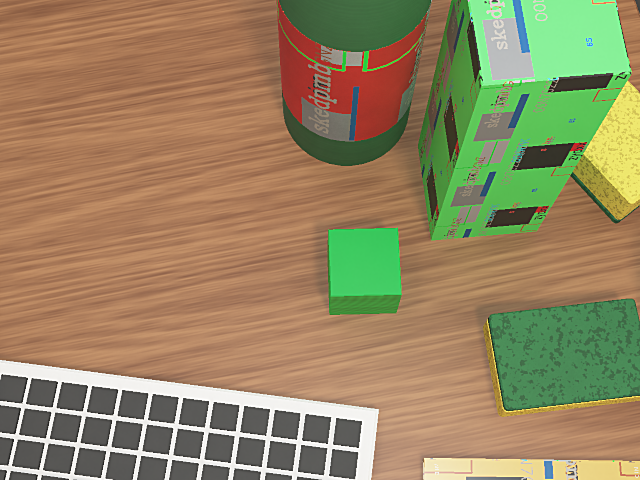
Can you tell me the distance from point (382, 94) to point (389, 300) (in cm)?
12.7

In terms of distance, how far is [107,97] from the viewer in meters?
0.725

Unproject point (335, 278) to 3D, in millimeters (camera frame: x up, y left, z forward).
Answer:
(-24, -10, 637)

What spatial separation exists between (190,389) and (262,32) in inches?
10.41

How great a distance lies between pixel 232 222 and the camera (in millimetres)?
695

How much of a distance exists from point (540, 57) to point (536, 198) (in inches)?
6.29

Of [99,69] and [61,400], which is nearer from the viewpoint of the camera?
[61,400]

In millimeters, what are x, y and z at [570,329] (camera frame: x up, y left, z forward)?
(-56, -156, 645)

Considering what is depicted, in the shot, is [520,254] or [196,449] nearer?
[196,449]

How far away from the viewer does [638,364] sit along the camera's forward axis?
2.092 feet

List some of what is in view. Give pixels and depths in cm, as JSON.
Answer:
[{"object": "box", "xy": [515, 109], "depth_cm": 51.3}, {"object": "block", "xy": [363, 271], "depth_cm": 63.9}]

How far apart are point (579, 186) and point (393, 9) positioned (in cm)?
23.8

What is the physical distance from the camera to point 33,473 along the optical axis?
626mm

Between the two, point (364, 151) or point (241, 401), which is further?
point (364, 151)

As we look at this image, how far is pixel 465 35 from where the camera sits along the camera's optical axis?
0.513 metres

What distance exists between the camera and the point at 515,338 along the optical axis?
2.108 ft

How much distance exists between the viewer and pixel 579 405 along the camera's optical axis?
64.4 centimetres

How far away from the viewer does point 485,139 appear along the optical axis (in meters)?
0.544
